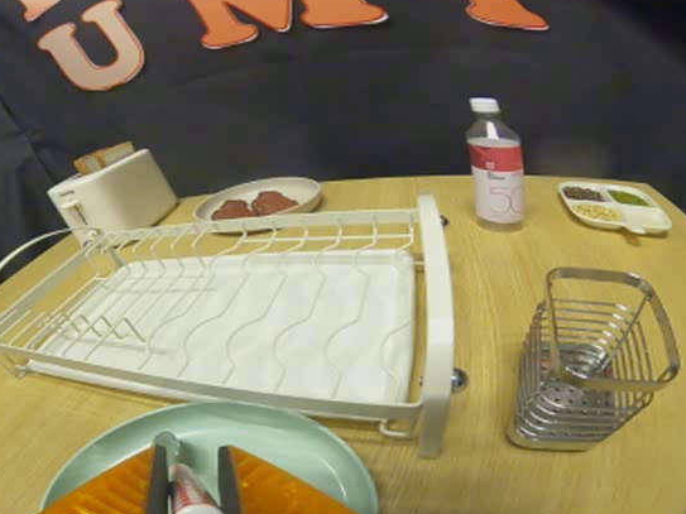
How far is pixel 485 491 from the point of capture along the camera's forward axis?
0.20 metres

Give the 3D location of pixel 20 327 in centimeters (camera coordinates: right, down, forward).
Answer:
(-40.9, 9.8, 40.7)

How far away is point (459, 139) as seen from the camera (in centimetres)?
64.9

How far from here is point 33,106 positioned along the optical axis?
73.6 centimetres

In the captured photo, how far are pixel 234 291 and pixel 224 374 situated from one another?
0.423ft

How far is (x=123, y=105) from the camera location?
712 mm

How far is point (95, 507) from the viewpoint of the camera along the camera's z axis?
0.07 metres

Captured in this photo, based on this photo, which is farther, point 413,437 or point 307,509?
point 413,437

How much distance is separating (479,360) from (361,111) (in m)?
0.51

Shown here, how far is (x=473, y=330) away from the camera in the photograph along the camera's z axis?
324 millimetres

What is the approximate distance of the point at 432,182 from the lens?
0.63 meters

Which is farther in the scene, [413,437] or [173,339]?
[173,339]

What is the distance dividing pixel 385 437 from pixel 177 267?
0.35 m

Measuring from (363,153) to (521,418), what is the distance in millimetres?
569

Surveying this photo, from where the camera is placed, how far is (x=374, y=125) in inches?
26.36

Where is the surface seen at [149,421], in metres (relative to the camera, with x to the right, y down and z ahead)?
(-0.125, 0.128, 0.236)

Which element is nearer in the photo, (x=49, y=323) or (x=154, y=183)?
(x=49, y=323)
